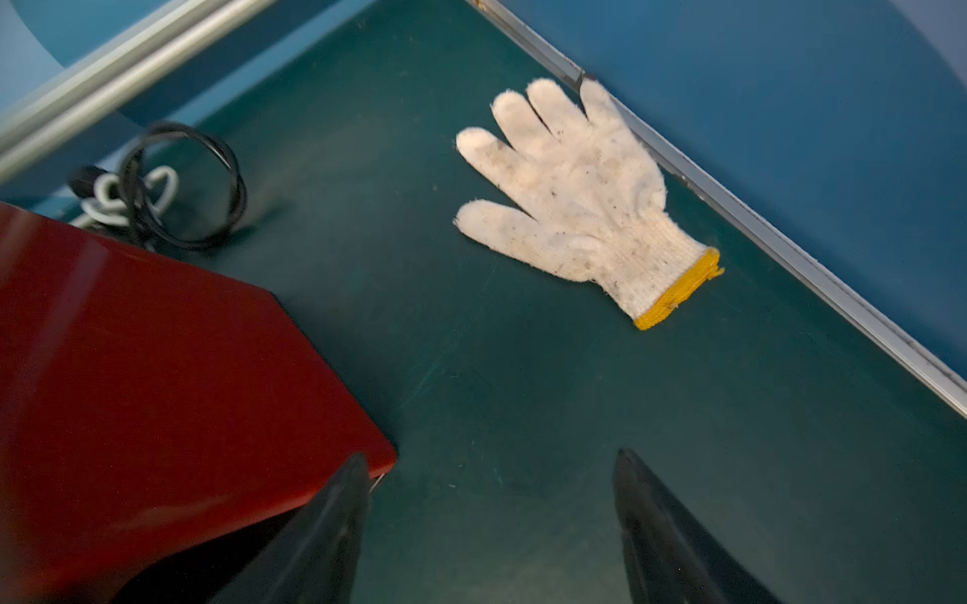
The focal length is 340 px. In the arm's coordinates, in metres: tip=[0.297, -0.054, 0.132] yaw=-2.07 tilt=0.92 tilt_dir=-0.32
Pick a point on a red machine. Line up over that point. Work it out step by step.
Red machine: pixel (156, 376)
Where the gripper would land: (528, 476)
Error right in the picture ≈ -0.139 m
Error up in the picture ≈ 0.035 m
Picture right, in the arm's axes = (cos(yaw), sin(yaw)) = (cos(-2.07), sin(-2.07)) = (-0.479, -0.878)
Picture up, in the arm's axes = (-sin(yaw), cos(yaw)) = (0.878, -0.479)
Move = error right × picture right + error up × picture up = -0.139 × (-0.479, -0.878) + 0.035 × (0.878, -0.479) = (0.097, 0.105) m
Target = tip + move = (0.297, -0.054) + (0.097, 0.105) = (0.394, 0.051) m
Distance to move = √(0.097² + 0.105²) = 0.143 m
Lined up before the move (within 0.02 m)? 0.143 ≥ 0.02, so no
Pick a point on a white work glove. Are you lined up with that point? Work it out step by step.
White work glove: pixel (575, 193)
Where the gripper would land: (528, 476)
Error right in the picture ≈ 0.047 m
Error up in the picture ≈ 0.190 m
Picture right, in the arm's axes = (cos(yaw), sin(yaw)) = (cos(-2.07), sin(-2.07)) = (-0.479, -0.878)
Picture up, in the arm's axes = (-sin(yaw), cos(yaw)) = (0.878, -0.479)
Move = error right × picture right + error up × picture up = 0.047 × (-0.479, -0.878) + 0.190 × (0.878, -0.479) = (0.144, -0.132) m
Target = tip + move = (0.297, -0.054) + (0.144, -0.132) = (0.441, -0.186) m
Distance to move = √(0.144² + (-0.132)²) = 0.195 m
Lined up (within 0.02 m)? 0.195 ≥ 0.02, so no
